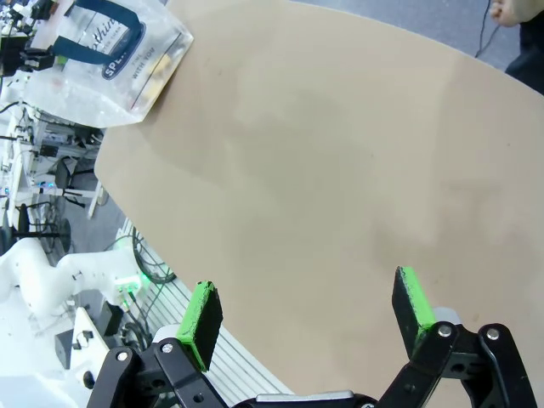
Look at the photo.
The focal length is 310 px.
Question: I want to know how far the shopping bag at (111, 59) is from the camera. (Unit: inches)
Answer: Looks like 21.7in.

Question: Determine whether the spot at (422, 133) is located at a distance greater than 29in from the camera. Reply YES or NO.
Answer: NO.

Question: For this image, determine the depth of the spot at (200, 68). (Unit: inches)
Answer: Estimated at 24.0in.

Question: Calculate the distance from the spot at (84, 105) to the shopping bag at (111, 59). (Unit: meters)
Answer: I'd say 0.120m.

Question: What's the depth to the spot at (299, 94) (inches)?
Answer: Its depth is about 19.0in.

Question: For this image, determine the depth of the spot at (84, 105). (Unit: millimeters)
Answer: 575mm or so.

